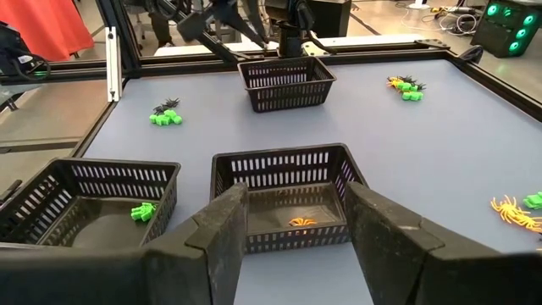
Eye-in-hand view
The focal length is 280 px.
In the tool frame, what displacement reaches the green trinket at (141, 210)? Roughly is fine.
It's 154mm to the left, 113mm down and 169mm forward in the gripper's frame.

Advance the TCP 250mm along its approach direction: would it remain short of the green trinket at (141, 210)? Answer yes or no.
no

